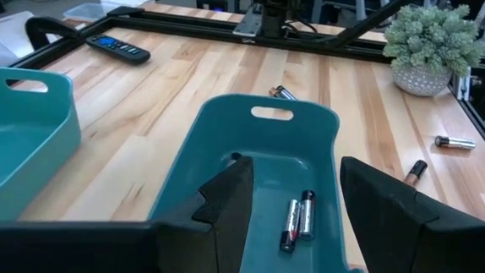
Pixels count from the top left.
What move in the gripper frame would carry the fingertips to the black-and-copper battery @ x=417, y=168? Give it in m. right: 0.166 m, down: 0.110 m, forward: 0.199 m
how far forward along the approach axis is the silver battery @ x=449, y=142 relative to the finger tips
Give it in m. approximately 0.255 m
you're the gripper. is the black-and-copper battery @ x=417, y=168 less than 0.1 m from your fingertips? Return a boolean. false
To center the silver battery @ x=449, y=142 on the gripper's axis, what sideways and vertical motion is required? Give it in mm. right: 238 mm, down: 100 mm
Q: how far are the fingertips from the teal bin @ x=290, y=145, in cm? approximately 22.4 cm
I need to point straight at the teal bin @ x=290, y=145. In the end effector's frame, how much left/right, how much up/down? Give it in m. right: 0.010 m, down: 0.084 m
